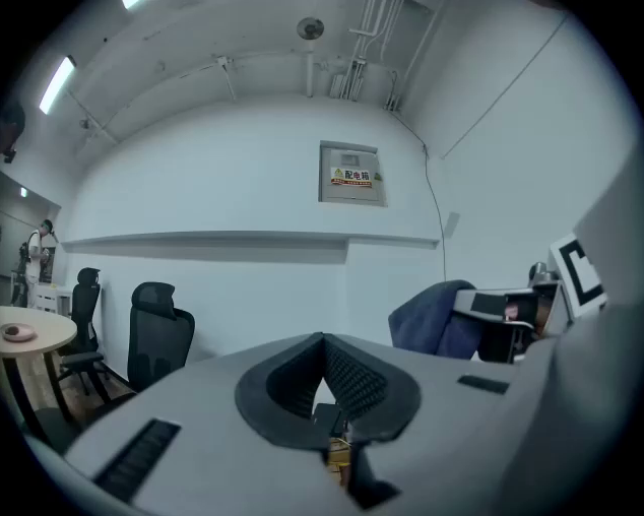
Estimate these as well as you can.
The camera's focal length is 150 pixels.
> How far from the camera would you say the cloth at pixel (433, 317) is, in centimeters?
Close to 14.7 centimeters.
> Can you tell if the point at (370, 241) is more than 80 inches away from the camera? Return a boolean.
False
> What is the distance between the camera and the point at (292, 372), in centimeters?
Maybe 7.1 centimeters.
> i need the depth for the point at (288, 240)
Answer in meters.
I'd estimate 1.015 meters.
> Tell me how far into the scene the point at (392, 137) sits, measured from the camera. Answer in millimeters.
Looks like 1111 millimeters.
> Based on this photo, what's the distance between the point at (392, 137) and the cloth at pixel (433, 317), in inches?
About 63.0 inches, straight-line.
